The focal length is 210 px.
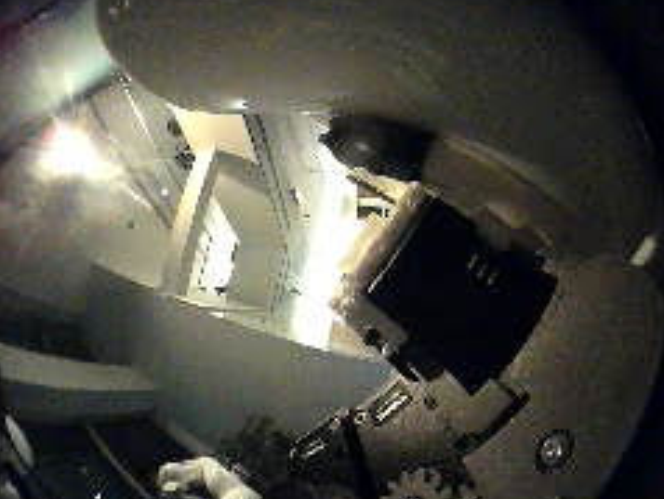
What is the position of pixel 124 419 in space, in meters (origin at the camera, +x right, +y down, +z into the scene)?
(-2.510, 2.169, 1.247)

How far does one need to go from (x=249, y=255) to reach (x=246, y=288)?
1.882ft

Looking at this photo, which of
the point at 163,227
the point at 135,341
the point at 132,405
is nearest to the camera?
the point at 132,405

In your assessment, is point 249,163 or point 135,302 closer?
point 135,302

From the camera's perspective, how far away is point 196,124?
2.296m

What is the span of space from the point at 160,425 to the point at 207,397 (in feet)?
3.754

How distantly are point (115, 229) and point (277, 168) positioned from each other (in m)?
3.209

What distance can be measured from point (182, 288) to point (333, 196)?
3517 millimetres

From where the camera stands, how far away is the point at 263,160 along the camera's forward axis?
299.2cm

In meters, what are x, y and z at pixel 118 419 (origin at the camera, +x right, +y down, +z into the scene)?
(-2.517, 2.116, 1.167)

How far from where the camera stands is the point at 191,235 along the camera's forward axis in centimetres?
236.0

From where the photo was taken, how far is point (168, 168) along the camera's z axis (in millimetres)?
3037

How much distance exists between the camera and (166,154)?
2.774m

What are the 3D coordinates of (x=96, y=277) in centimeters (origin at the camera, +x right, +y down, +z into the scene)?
(-427.8, 41.9, 230.5)

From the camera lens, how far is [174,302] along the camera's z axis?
2.114 m

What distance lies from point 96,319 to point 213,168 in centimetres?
347.9

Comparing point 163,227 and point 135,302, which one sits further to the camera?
point 163,227

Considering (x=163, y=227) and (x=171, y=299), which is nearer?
(x=171, y=299)

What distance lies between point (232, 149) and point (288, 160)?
113.8 cm

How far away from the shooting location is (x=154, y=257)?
3.087 metres

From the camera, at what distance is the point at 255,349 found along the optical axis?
192.5cm

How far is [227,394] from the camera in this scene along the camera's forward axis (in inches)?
70.51

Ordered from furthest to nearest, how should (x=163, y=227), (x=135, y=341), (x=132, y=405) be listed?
(x=163, y=227) > (x=135, y=341) > (x=132, y=405)
